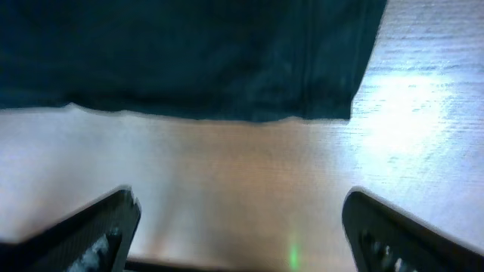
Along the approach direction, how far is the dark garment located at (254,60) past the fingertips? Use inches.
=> 2.6 inches
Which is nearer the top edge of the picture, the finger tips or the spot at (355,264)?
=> the finger tips
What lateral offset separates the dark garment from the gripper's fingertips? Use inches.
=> 0.3 inches to the right
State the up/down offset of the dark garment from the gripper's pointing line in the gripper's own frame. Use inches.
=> 2.1 inches up
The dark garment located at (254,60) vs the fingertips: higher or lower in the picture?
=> higher
